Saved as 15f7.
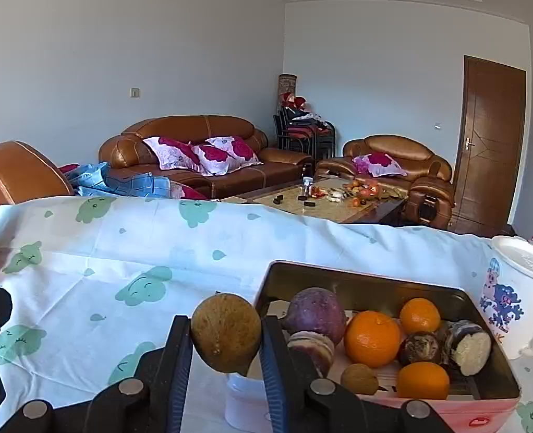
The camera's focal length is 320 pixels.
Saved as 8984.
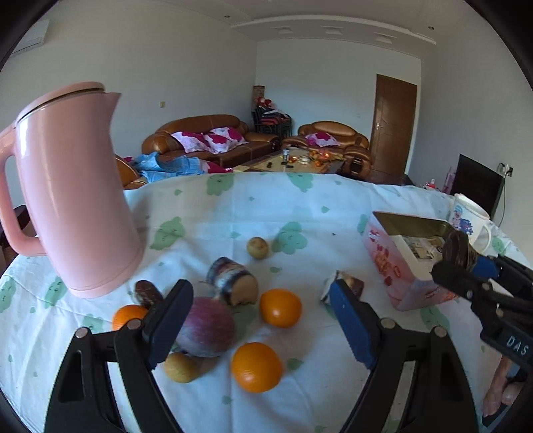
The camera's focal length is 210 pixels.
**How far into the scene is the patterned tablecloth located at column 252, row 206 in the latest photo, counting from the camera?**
Depth: 0.31 m.

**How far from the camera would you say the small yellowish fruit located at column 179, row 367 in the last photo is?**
Its depth is about 0.12 m.

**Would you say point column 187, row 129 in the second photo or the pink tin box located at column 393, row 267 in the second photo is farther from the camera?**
Point column 187, row 129 in the second photo.

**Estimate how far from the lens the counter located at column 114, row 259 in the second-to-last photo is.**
The camera is 0.33 m from the counter located at column 114, row 259 in the second-to-last photo.

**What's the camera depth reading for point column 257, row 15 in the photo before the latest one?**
Roughly 3.80 m from the viewpoint.

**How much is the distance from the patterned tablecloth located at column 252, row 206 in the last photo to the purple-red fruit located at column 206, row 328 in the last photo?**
Estimated: 0.22 m.

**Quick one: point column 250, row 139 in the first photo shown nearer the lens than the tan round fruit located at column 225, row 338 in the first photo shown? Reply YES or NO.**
NO

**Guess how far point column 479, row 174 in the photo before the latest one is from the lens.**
Point column 479, row 174 in the photo before the latest one sits about 3.51 m away.

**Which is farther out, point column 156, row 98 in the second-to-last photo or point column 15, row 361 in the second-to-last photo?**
That would be point column 156, row 98 in the second-to-last photo.

